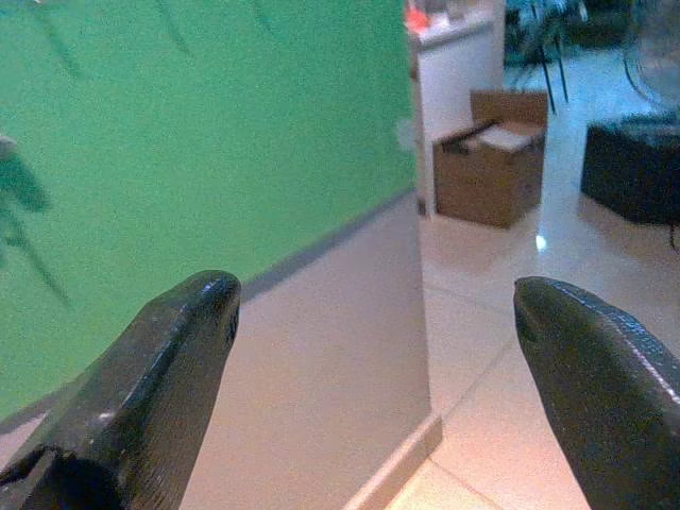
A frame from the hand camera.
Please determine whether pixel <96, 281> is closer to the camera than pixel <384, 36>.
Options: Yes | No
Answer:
Yes
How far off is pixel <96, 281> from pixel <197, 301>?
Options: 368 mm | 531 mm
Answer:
368 mm
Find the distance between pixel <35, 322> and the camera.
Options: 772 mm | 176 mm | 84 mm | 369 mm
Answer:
369 mm
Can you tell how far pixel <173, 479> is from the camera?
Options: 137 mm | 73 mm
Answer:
73 mm
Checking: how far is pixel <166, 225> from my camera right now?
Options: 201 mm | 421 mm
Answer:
421 mm
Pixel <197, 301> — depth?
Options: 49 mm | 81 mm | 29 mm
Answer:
81 mm
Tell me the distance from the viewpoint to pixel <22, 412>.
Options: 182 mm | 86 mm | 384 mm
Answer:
384 mm
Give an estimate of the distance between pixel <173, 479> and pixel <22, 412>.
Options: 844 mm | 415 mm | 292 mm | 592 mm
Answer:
415 mm
